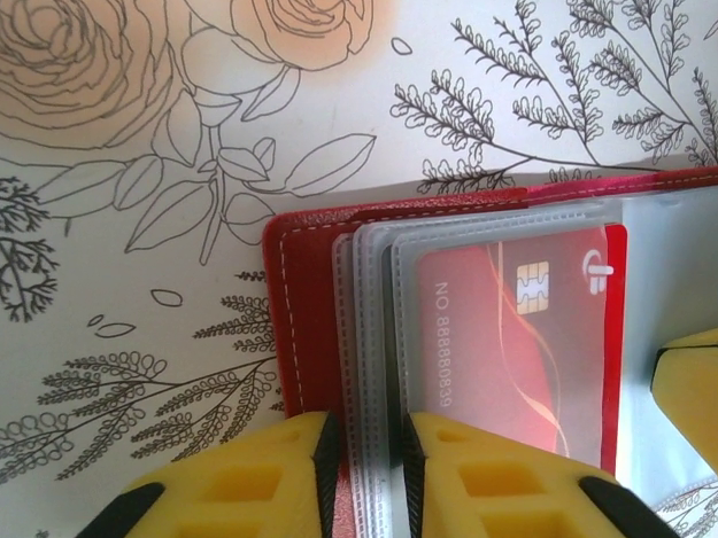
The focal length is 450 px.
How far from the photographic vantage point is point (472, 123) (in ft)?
0.317

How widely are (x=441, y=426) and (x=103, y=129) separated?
0.254 feet

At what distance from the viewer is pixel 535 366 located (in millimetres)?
102

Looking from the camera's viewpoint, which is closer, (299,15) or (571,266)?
(299,15)

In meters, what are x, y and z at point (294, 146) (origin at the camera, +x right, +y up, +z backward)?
(-0.012, 0.023, -0.084)

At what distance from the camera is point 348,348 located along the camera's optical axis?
89 millimetres

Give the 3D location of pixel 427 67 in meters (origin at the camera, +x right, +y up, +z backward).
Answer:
(0.014, 0.041, -0.091)

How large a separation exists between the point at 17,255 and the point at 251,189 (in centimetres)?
3.9

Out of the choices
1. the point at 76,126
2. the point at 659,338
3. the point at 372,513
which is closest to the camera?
the point at 76,126

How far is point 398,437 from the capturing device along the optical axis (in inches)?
3.69

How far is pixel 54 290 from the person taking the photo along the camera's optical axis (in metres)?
0.074

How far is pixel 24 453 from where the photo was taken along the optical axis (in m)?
0.077

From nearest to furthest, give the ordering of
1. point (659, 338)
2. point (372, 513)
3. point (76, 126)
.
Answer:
point (76, 126)
point (372, 513)
point (659, 338)

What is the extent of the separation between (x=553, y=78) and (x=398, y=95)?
4.0 cm

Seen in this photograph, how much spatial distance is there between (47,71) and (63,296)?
1.41 inches

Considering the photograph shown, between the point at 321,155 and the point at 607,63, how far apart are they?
2.98 inches

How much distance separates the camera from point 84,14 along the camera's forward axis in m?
0.069

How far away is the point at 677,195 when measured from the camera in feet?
0.383

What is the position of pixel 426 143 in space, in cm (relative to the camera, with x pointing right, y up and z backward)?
(1.4, 2.6, -9.4)

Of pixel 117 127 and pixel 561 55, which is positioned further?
pixel 561 55

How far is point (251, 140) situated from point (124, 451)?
0.205 ft

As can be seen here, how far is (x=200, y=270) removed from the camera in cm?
8.2

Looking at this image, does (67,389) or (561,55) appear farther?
(561,55)
